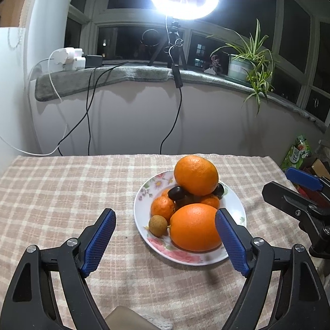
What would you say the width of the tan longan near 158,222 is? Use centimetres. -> The tan longan near 158,222: about 2.5 centimetres.
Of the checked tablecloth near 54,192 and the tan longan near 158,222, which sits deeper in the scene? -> The checked tablecloth is farther.
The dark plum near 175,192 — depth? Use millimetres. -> Looks like 229 millimetres.
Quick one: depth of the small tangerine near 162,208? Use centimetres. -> Estimated at 21.3 centimetres.
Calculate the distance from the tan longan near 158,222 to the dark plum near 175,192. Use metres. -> Approximately 0.056 metres.
